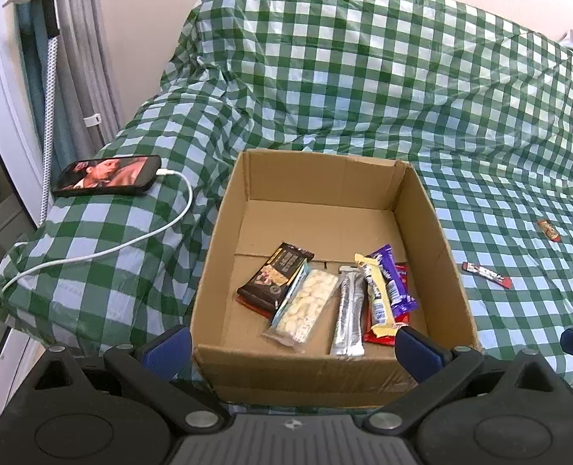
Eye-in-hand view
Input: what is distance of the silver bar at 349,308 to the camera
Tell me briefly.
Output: Somewhere near 15.2 inches.
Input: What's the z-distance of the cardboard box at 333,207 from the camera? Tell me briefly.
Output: About 21.8 inches from the camera.
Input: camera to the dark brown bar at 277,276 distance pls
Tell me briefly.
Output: The dark brown bar at 277,276 sits about 15.9 inches away.
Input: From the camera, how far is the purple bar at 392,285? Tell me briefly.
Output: I'd estimate 15.3 inches.
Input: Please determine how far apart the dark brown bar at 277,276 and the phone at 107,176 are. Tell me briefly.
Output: About 10.5 inches, straight-line.
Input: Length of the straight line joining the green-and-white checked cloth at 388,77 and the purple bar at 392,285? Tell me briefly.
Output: Approximately 21.1 inches.
